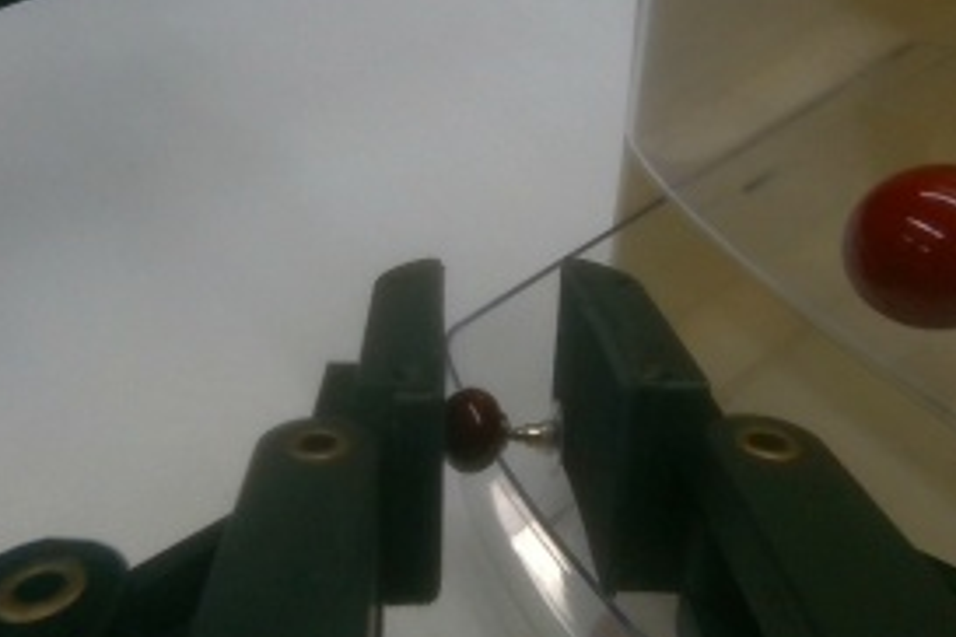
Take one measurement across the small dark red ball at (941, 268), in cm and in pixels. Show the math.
Actual size ~ 1.7 cm
Opposite edges: (941, 166), (941, 327)
Size in pixels = 327 - 166 = 161 px
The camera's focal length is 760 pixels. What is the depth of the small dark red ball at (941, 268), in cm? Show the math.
Distance from the camera = focal length * actual size / size in pixels = 760 * 1.7 / 161 = 8.0 cm
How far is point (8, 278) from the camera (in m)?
0.285
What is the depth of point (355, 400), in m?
0.076
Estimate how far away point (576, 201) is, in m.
0.288
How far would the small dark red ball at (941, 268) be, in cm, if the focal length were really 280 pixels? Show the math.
Distance from the camera = focal length * actual size / size in pixels = 280 * 1.7 / 161 = 3.0 cm
